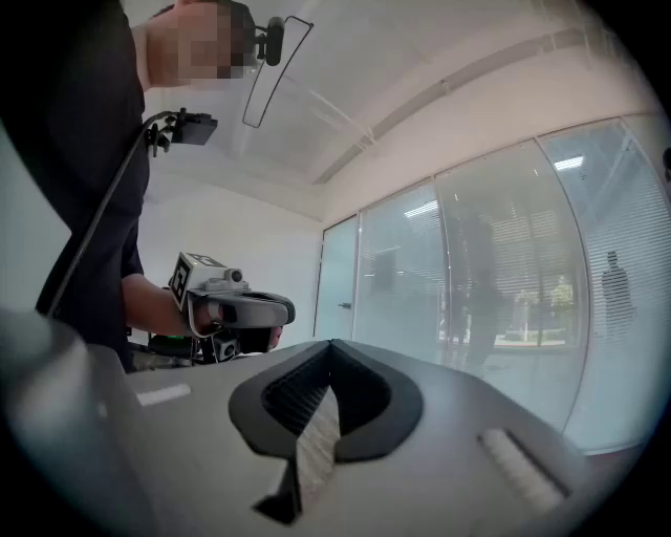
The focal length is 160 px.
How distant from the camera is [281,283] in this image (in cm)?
231.8

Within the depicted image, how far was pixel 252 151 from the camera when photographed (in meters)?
2.178

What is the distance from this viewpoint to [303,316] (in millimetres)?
2421

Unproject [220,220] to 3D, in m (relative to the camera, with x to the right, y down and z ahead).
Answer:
(-1.581, -0.603, 1.963)

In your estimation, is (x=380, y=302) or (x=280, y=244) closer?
(x=380, y=302)

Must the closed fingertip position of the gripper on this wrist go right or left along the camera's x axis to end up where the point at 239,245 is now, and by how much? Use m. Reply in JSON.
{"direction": "left", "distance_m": 1.301}

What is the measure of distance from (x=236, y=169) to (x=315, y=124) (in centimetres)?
142.1

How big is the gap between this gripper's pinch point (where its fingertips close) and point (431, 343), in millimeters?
1390

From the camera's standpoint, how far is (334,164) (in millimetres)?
2576

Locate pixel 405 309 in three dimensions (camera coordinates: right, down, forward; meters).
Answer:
(0.669, 0.426, 1.333)

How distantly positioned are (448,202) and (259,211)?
242.2 cm

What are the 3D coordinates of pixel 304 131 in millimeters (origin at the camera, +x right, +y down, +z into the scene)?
(-393, -1927, 1920)

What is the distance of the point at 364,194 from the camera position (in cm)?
205.6

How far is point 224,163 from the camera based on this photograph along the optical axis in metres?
2.033

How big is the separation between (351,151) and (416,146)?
3.867 ft

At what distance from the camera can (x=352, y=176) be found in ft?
7.717

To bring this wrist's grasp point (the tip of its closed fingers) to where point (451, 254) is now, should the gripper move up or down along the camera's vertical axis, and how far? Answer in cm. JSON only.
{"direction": "up", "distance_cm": 12.1}

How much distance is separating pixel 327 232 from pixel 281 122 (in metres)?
1.844

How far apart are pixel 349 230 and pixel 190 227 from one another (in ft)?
7.355

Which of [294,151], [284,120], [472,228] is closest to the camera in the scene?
[472,228]

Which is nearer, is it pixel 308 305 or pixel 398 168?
pixel 398 168

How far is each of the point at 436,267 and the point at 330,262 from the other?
153.8cm

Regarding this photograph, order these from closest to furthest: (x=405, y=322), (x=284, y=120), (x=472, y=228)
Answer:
(x=472, y=228) → (x=405, y=322) → (x=284, y=120)

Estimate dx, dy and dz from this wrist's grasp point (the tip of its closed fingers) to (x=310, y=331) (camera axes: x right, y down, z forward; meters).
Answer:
(-0.327, 1.064, 2.330)

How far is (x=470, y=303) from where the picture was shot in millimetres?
896

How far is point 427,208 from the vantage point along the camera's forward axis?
4.298 ft

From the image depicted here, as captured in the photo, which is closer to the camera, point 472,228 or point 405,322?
point 472,228
